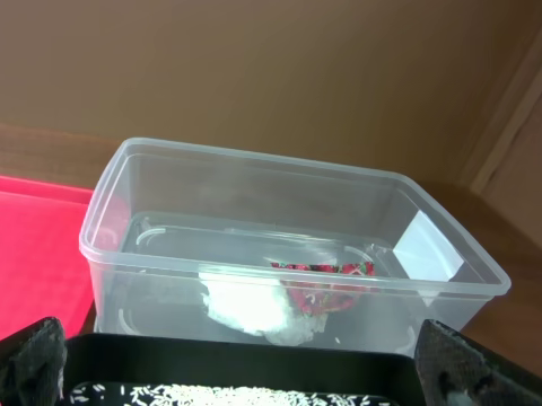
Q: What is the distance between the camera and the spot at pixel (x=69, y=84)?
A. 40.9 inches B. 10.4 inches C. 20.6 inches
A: C
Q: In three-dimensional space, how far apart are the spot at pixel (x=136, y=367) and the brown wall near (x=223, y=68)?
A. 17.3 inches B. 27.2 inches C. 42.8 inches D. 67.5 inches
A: A
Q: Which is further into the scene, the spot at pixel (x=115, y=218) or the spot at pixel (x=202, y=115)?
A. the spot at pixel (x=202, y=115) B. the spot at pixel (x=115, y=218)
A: A
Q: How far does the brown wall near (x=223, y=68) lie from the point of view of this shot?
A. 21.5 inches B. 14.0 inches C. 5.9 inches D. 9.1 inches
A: A
